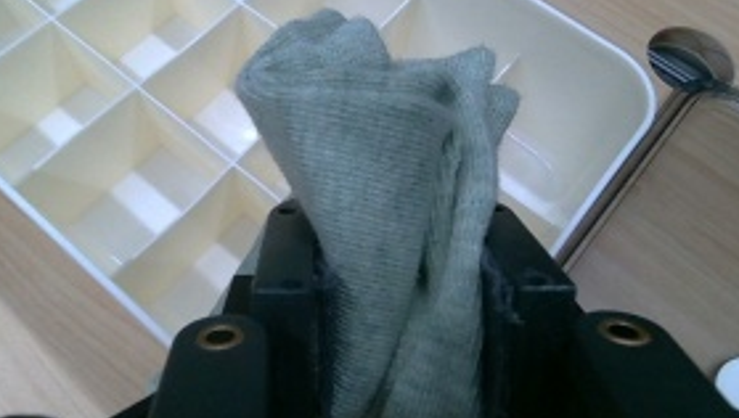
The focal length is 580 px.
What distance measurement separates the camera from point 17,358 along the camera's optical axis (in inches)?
9.36

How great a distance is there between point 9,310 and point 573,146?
10.58 inches

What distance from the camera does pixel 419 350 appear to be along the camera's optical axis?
0.083 metres

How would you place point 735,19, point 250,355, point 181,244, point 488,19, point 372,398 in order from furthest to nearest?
point 735,19, point 488,19, point 181,244, point 372,398, point 250,355

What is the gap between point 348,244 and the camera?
0.083m

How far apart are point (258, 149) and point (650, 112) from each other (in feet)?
0.506

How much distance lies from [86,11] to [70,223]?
0.334 feet

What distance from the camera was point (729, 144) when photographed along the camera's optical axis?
0.314m

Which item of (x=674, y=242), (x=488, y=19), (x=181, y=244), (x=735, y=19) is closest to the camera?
(x=181, y=244)

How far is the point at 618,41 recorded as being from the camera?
13.40 inches

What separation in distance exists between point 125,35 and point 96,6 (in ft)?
0.084

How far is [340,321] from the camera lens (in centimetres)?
8.4

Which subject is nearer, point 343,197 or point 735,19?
point 343,197

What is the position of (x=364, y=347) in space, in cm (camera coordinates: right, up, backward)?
(-0.1, -2.0, -8.3)

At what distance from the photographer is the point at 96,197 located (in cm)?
26.6

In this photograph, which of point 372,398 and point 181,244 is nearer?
point 372,398

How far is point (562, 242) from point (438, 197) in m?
0.126

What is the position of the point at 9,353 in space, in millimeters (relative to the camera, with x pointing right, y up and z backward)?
(-155, -62, -238)

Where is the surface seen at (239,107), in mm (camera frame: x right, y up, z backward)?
(-68, 53, -295)

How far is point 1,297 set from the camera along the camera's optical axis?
247 mm

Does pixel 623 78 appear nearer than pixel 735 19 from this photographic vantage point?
Yes

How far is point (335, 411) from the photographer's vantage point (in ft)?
0.275

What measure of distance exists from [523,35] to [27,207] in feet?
0.691
